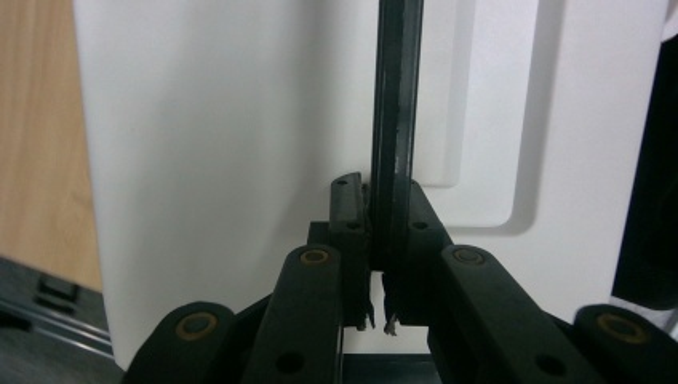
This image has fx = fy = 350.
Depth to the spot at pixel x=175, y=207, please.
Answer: about 16.4 cm
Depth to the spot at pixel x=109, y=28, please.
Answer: about 13.4 cm
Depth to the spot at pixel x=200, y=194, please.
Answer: about 16.3 cm
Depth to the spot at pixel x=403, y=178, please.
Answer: about 8.2 cm
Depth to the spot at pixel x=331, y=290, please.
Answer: about 6.5 cm
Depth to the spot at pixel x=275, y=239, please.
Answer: about 16.8 cm
